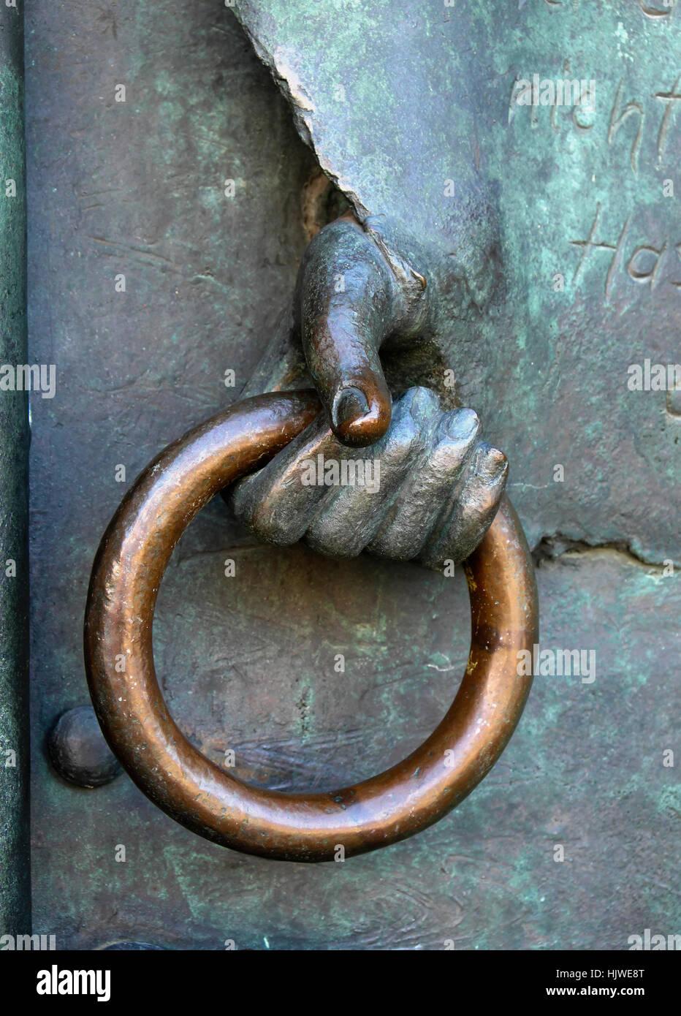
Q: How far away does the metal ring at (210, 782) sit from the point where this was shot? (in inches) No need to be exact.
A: approximately 24 inches
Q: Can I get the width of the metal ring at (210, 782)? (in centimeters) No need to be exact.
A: approximately 15 centimeters
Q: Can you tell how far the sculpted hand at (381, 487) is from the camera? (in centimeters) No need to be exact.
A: approximately 60 centimeters
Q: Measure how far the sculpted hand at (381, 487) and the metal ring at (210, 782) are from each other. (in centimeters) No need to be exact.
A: approximately 11 centimeters
